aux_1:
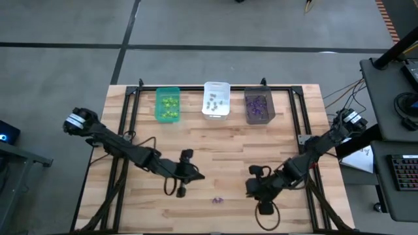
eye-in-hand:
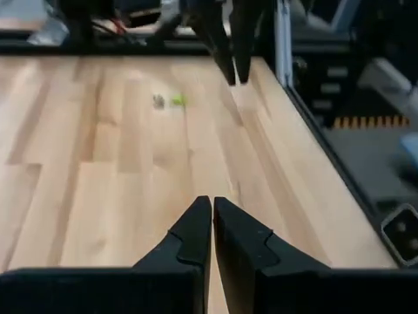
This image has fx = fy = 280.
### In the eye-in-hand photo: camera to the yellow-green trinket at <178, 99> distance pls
It's about 17.4 inches away.

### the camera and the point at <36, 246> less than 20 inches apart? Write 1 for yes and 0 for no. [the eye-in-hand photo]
1

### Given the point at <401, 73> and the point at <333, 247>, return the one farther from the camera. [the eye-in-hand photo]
Farther: the point at <401, 73>

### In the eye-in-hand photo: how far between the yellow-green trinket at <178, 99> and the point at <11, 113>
It comes to 9.5 inches.

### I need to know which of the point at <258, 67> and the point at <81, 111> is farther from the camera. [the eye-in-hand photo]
The point at <258, 67> is further.

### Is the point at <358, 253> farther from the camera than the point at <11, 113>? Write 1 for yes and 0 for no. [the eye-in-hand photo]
0

